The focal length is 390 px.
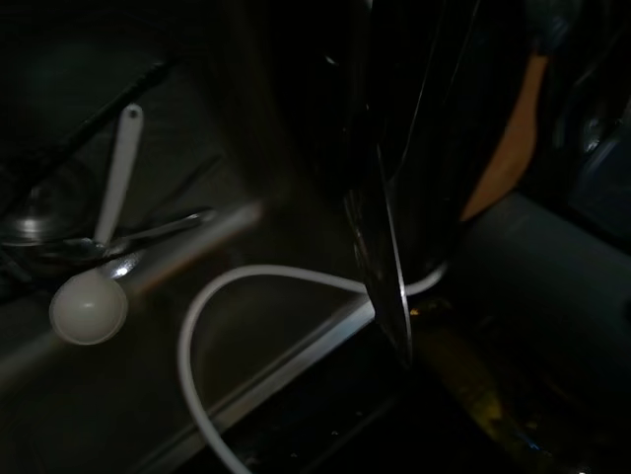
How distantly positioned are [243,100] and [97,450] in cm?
38.6

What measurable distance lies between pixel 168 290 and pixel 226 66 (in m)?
0.27

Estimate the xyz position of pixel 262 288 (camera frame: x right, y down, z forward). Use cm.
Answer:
(-6.7, 5.1, 46.3)

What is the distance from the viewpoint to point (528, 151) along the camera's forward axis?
1.099 ft

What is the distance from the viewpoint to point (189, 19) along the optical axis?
327 mm

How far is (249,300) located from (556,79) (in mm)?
359

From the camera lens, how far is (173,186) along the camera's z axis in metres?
0.43

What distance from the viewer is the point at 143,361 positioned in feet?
1.43

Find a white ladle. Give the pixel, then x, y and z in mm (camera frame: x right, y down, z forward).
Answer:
(95, 296), at (-249, 56, 430)

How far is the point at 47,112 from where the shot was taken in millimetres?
318

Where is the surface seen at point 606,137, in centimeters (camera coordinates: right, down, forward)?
(28.2, -10.6, 38.3)

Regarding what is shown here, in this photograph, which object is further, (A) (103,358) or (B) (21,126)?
(A) (103,358)

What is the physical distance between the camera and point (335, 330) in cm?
43.1

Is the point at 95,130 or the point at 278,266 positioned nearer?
the point at 95,130

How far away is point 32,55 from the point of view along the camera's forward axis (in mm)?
292

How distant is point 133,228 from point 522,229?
0.41 meters

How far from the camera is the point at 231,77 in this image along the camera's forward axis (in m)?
0.38
